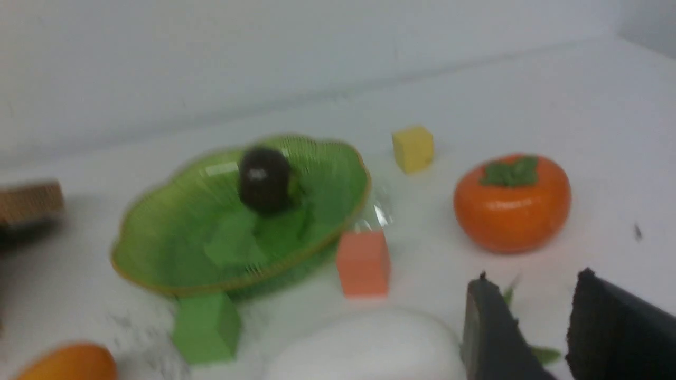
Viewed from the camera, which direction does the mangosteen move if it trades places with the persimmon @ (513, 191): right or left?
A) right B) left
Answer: A
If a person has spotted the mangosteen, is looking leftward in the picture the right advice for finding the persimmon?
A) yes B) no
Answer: B
